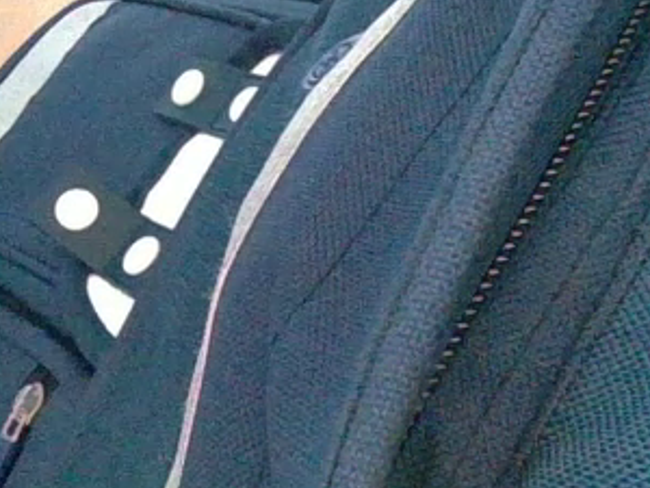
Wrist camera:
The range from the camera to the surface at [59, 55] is 31.6 cm.
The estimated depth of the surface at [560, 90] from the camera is 9.7 cm.
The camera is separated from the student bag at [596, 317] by 9.8 cm.
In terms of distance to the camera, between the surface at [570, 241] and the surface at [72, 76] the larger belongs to the surface at [72, 76].
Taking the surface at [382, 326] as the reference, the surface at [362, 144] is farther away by 3.0 cm.
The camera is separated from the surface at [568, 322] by 9.8 cm.
